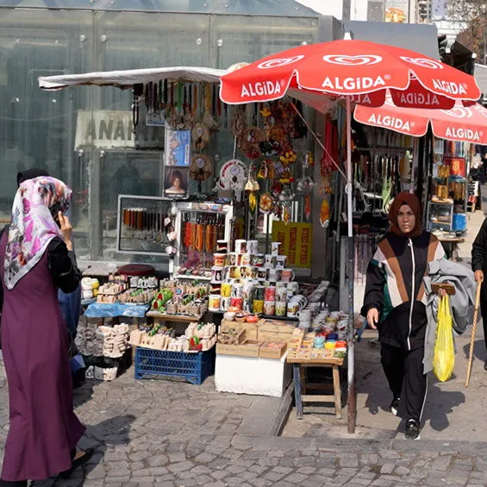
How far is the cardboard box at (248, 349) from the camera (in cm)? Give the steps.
Endpoints: (236, 348), (260, 348)
Actual span ≈ 19.3 cm
Apparent span = 260 − 236 = 24 px
Focal length ≈ 990 px
Depth = focal length × actual span ÷ apparent span = 990 × 19.3 ÷ 24 = 796.1 cm
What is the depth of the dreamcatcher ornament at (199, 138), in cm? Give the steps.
Endpoints: (200, 123), (200, 151)
Actual span ≈ 29.4 cm
Apparent span = 151 − 123 = 28 px
Depth = focal length × actual span ÷ apparent span = 990 × 29.4 ÷ 28 = 1039.5 cm
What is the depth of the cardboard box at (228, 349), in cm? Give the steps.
Endpoints: (215, 348), (237, 350)
Actual span ≈ 17.9 cm
Apparent span = √((237 − 215)² + (350 − 348)²) = 22 px
Depth = focal length × actual span ÷ apparent span = 990 × 17.9 ÷ 22 = 805.5 cm
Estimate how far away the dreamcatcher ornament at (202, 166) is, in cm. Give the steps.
Endpoints: (201, 153), (201, 180)
Actual span ≈ 29.2 cm
Apparent span = 180 − 153 = 27 px
Depth = focal length × actual span ÷ apparent span = 990 × 29.2 ÷ 27 = 1070.7 cm
